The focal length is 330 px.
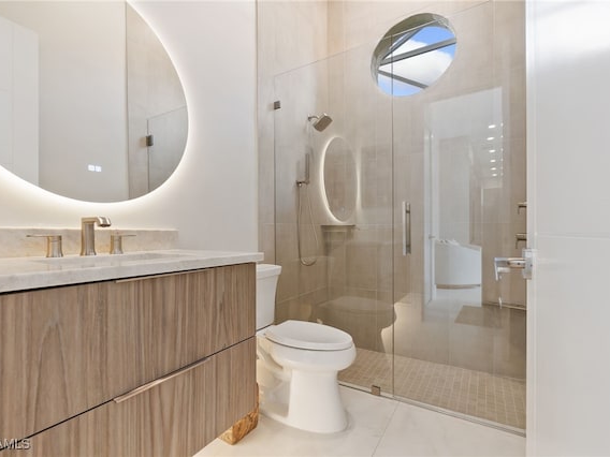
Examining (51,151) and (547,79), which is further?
(51,151)

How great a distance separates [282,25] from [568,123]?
248cm

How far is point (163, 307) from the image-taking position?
2.98 feet

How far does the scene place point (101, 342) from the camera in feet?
2.53

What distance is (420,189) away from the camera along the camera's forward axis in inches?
85.8

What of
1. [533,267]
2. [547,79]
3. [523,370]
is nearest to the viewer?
[547,79]

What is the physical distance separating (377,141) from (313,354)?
145 cm

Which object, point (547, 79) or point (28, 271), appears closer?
point (547, 79)

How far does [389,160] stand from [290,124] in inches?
29.8

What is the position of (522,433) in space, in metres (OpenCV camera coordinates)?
(1.03, 0.98, 1.60)

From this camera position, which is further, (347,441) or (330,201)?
(330,201)

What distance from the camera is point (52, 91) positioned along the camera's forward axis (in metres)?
1.23

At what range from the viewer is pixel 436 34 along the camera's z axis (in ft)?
7.78

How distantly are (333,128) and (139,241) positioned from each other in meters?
1.52

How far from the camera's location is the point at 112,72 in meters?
1.43

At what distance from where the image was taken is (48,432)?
0.69 m

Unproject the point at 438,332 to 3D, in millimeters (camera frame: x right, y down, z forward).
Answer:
(864, 670, 2165)

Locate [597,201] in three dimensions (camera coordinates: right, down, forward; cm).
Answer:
(26, -2, 30)

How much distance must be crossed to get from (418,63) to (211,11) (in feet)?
4.55

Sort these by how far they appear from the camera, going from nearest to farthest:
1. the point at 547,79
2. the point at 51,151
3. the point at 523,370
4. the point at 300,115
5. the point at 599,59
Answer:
the point at 599,59 < the point at 547,79 < the point at 51,151 < the point at 523,370 < the point at 300,115

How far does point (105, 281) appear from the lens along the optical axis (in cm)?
79

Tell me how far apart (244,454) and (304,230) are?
4.62ft

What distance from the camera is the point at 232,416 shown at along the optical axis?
45.4 inches
